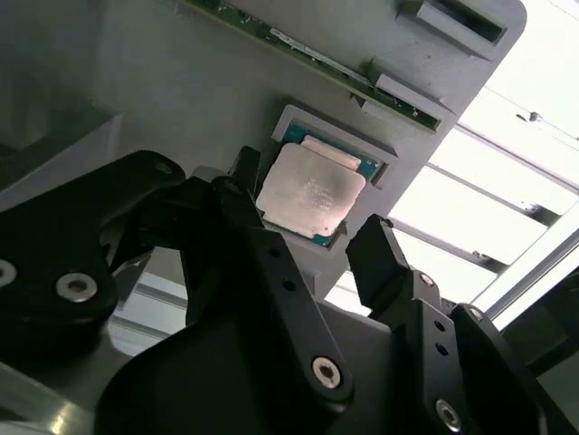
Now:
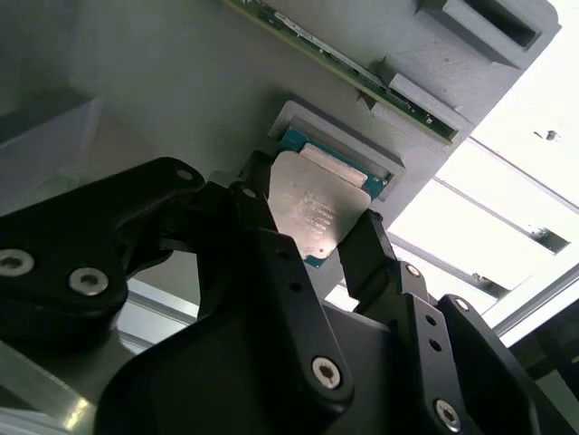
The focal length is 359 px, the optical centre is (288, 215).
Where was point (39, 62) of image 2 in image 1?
[66, 87]
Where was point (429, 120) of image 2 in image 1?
[415, 113]
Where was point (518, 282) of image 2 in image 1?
[516, 256]
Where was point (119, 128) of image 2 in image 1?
[139, 140]
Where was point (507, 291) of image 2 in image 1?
[506, 266]
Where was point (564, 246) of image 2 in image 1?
[556, 219]
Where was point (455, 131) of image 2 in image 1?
[438, 121]
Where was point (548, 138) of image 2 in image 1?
[531, 119]
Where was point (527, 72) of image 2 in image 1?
[503, 63]
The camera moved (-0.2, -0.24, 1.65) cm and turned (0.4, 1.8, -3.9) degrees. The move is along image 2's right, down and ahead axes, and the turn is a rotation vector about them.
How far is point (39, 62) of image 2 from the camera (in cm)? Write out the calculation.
Same point in image 1: (66, 87)
Lens distortion: small
Without the rotation = (66, 87) rotated by (-0.4, -1.8, 3.9) degrees = (60, 72)
Parallax in x = 60 - 39 = 21 px
Pixels from centre = 60 - 288 = -228 px
Depth = (focal length * move right - pixels from centre * move ahead) / parallax = (359 * (-0.2) - (-228) * 1.65) / 21 = (-71.8 - (-376.2)) / 21 = 304.4 / 21 = 14.5 cm
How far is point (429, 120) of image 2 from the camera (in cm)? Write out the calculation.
Same point in image 1: (415, 113)
Lens distortion: small
Without the rotation = (415, 113) rotated by (-0.4, -1.8, 3.9) degrees = (409, 125)
Parallax in x = 409 - 429 = -20 px
Pixels from centre = 409 - 288 = 121 px
Depth = (focal length * move right - pixels from centre * move ahead) / parallax = (359 * (-0.2) - 121 * 1.65) / (-20) = (-71.8 - 199.65) / (-20) = -271.45 / (-20) = 13.6 cm
